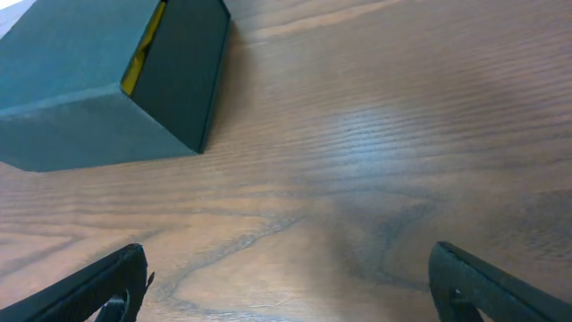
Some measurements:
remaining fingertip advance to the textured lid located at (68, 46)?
16.2 centimetres
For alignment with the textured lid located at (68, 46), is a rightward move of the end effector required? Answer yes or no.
no
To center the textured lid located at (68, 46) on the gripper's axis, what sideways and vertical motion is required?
16.5 centimetres left / 5.9 centimetres up
